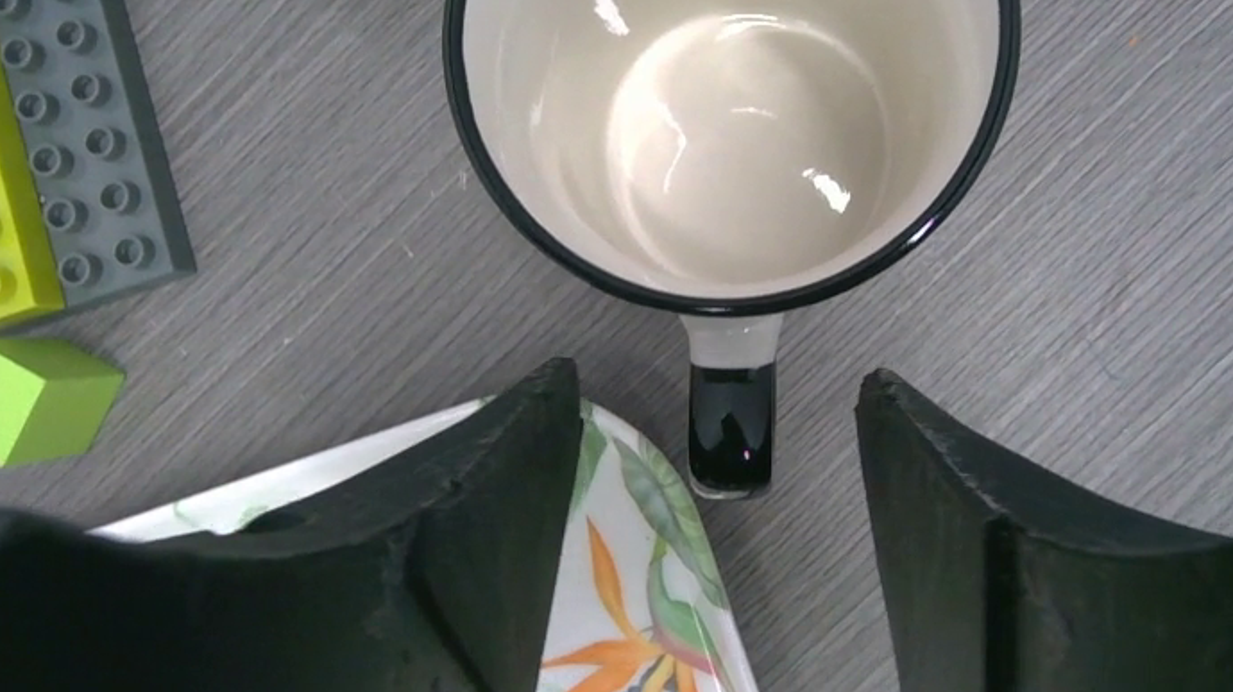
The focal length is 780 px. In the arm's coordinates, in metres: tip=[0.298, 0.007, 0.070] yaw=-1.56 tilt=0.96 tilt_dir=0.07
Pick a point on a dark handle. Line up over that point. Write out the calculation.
Dark handle: pixel (729, 394)
Going straight down, the gripper lands at: (717, 385)
Offset right in the image: about 0.004 m
Offset up in the image: about 0.000 m
Image right, in the arm's axes = (cos(yaw), sin(yaw)) = (cos(-1.56), sin(-1.56)) = (0.011, -1.000)
Image up, in the arm's axes = (-sin(yaw), cos(yaw)) = (1.000, 0.011)
Move = offset right * image right + offset up * image up = 0.004 * (0.011, -1.000) + 0.000 * (1.000, 0.011) = (0.000, -0.004) m
Goal = tip + move = (0.298, 0.007) + (0.000, -0.004) = (0.298, 0.003) m
Distance to move = sqrt(0.000^2 + (-0.004)^2) = 0.004 m
Lined up before moving (within 0.02 m)? 0.004 < 0.02, so yes
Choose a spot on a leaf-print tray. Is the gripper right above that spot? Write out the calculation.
Leaf-print tray: pixel (645, 653)
Going straight down, the gripper lands at: (717, 385)
Offset right in the image: about -0.026 m
Offset up in the image: about -0.072 m
Image right, in the arm's axes = (cos(yaw), sin(yaw)) = (cos(-1.56), sin(-1.56)) = (0.011, -1.000)
Image up, in the arm's axes = (-sin(yaw), cos(yaw)) = (1.000, 0.011)
Move = offset right * image right + offset up * image up = -0.026 * (0.011, -1.000) + (-0.072) * (1.000, 0.011) = (-0.072, 0.025) m
Goal = tip + move = (0.298, 0.007) + (-0.072, 0.025) = (0.226, 0.032) m
Distance to move = sqrt((-0.072)^2 + 0.025^2) = 0.076 m
Lined up (within 0.02 m)? 0.076 >= 0.02, so no
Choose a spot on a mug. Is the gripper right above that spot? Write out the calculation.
Mug: pixel (729, 24)
Going straight down, the gripper lands at: (717, 385)
Offset right in the image: about 0.003 m
Offset up in the image: about 0.072 m
Image right, in the arm's axes = (cos(yaw), sin(yaw)) = (cos(-1.56), sin(-1.56)) = (0.011, -1.000)
Image up, in the arm's axes = (-sin(yaw), cos(yaw)) = (1.000, 0.011)
Move = offset right * image right + offset up * image up = 0.003 * (0.011, -1.000) + 0.072 * (1.000, 0.011) = (0.072, -0.002) m
Goal = tip + move = (0.298, 0.007) + (0.072, -0.002) = (0.370, 0.005) m
Distance to move = sqrt(0.072^2 + (-0.002)^2) = 0.072 m
Lined up (within 0.02 m)? 0.072 >= 0.02, so no
